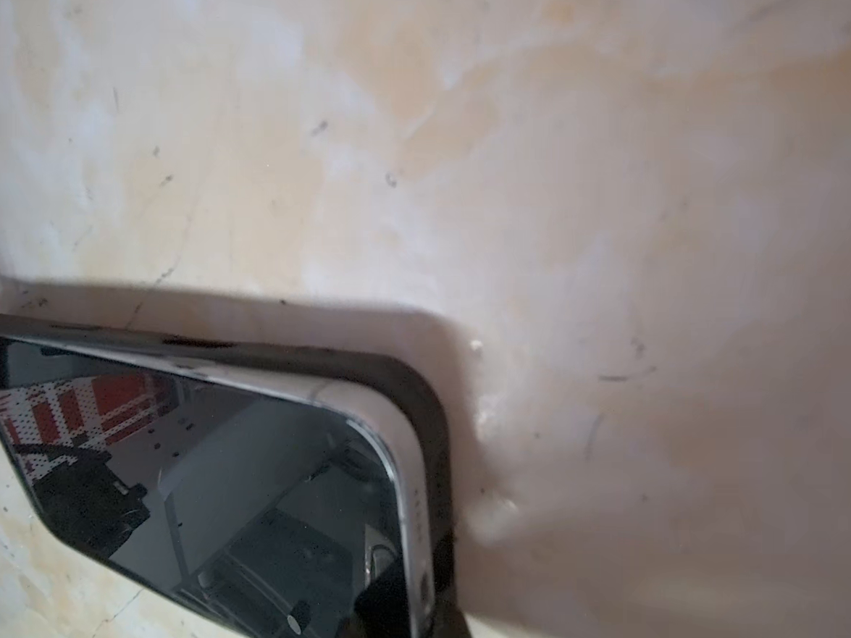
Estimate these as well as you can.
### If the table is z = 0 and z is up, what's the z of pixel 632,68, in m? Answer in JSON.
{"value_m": 0.000}

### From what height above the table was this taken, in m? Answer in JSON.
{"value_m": 0.069}

